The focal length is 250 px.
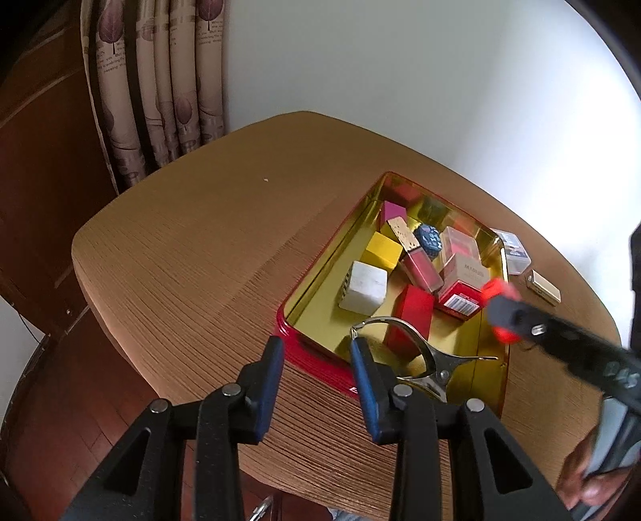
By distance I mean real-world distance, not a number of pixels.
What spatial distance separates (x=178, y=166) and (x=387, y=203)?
29.8 cm

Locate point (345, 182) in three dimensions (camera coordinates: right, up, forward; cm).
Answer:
(3.8, 12.4, 31.7)

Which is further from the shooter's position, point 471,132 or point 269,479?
point 471,132

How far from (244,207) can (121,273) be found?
150 mm

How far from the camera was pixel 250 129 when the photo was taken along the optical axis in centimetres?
38.8

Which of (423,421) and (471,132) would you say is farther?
(471,132)

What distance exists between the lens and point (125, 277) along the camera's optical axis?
0.602ft

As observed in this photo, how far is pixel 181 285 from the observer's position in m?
0.190

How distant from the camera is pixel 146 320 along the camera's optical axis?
166 millimetres

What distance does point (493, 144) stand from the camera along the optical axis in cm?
35.5

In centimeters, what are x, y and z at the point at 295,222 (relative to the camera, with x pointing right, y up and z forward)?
(-2.3, 5.4, 25.4)

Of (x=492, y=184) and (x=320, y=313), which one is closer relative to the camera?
(x=320, y=313)

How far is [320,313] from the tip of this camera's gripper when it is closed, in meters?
0.065

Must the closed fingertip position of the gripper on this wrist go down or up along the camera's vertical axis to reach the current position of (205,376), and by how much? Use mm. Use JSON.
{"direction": "down", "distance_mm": 38}

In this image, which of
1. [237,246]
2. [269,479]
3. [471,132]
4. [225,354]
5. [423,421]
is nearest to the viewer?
[423,421]

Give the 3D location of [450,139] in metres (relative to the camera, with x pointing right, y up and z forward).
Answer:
(0.279, 0.282, 0.405)

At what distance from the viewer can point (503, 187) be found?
1.300 feet

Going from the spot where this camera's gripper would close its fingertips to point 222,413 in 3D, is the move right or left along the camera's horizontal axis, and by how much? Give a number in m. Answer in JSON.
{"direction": "left", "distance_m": 0.029}

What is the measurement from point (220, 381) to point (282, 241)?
141 mm

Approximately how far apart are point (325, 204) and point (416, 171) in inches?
8.83

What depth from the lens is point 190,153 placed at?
0.318 m

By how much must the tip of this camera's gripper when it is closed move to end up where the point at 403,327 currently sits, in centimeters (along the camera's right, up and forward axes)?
(6.2, -0.4, 3.5)

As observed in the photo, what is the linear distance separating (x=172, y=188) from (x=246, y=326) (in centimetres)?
21.6

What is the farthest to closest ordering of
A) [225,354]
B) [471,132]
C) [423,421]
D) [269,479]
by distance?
1. [471,132]
2. [225,354]
3. [269,479]
4. [423,421]

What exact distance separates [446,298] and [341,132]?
1.304ft

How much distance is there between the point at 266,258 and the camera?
0.221m

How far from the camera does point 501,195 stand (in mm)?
409
